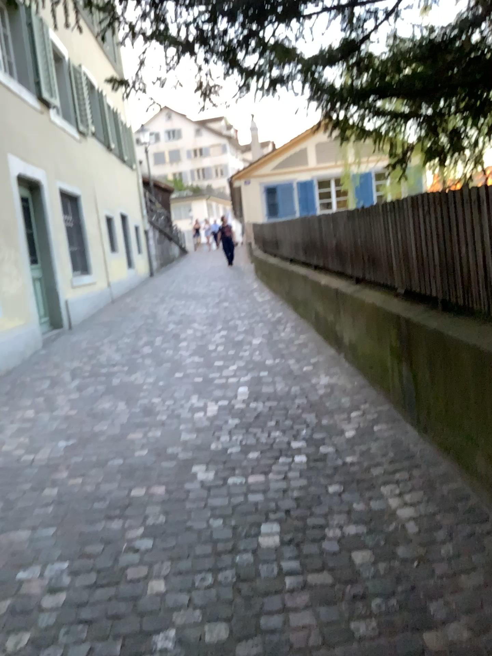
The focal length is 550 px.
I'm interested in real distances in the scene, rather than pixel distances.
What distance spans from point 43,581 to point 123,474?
0.98 meters

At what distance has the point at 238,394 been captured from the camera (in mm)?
4547

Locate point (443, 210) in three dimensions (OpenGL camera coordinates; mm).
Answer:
(1002, 559, -2771)

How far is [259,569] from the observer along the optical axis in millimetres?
2275

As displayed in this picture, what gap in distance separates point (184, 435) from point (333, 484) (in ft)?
4.00

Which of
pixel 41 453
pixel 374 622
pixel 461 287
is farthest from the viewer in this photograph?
pixel 41 453

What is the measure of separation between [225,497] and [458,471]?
3.94ft

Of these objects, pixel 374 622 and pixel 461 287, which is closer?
pixel 374 622

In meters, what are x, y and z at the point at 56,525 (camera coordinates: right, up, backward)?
(-0.94, -1.02, -2.73)

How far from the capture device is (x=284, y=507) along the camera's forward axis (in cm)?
275

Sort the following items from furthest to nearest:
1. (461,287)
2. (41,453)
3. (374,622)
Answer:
(41,453)
(461,287)
(374,622)

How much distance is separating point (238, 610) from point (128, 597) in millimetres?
451

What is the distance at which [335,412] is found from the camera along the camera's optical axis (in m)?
3.98

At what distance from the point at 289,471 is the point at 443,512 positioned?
89cm

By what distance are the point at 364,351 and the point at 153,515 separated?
2.29 m

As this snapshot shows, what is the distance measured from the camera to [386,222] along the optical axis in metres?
3.71

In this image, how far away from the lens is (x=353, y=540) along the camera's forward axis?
7.97 feet

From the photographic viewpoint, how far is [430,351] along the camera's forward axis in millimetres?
2951

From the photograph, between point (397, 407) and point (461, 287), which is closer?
point (461, 287)

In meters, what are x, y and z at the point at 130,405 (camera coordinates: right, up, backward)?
(-0.93, -0.69, -4.50)

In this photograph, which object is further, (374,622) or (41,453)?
(41,453)

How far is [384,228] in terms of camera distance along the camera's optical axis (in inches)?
149

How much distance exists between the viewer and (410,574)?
85.7 inches
